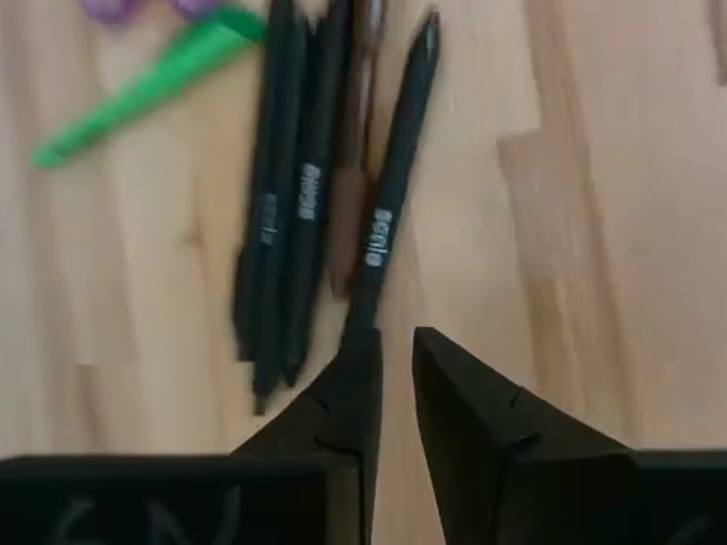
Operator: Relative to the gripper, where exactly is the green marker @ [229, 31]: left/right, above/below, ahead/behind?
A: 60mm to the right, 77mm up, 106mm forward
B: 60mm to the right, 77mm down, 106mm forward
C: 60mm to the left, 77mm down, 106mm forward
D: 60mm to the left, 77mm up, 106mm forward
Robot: D
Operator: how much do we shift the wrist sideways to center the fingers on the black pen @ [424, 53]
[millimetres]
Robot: 9mm to the right.
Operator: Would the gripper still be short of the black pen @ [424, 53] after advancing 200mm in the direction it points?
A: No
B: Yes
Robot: A
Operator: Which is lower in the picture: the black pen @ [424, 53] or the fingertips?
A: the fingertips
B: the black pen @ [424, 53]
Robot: A
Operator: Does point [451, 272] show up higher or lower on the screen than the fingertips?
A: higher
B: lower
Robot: A
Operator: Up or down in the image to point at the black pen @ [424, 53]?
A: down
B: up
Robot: B
